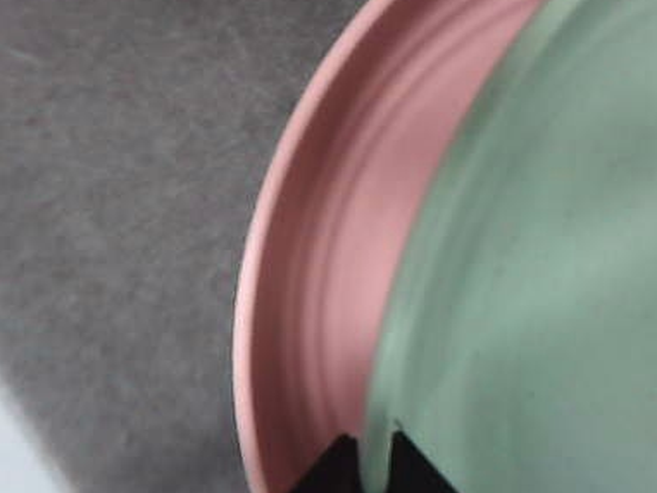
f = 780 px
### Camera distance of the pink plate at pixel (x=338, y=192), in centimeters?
16.9

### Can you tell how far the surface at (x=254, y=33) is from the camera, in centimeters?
18.1

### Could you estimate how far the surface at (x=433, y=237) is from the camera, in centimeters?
10.3

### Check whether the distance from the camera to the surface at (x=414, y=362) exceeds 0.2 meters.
nope

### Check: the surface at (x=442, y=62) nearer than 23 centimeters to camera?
yep

